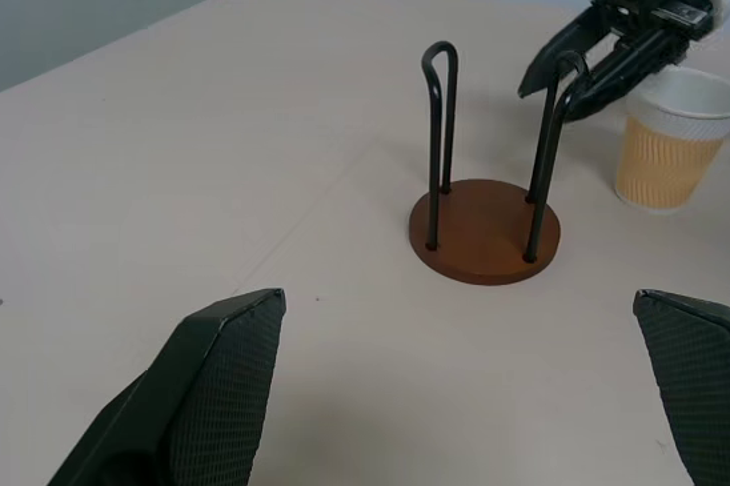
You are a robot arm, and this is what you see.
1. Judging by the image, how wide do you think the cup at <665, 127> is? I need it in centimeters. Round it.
around 6 centimeters
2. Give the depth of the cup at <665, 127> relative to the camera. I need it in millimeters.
around 321 millimeters
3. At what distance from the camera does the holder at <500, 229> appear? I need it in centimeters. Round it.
around 36 centimeters
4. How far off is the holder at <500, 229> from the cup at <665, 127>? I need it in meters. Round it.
around 0.12 meters
